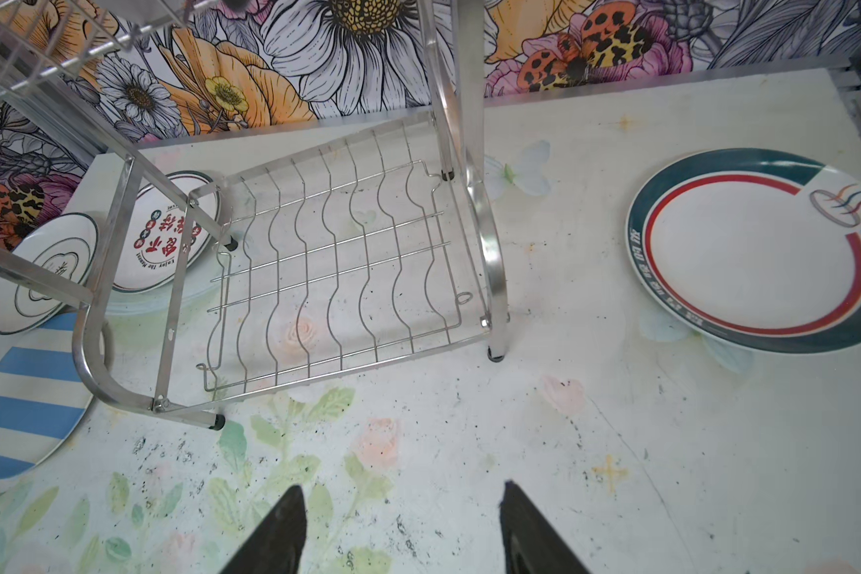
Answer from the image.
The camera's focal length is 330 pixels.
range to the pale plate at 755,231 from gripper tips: 417 mm
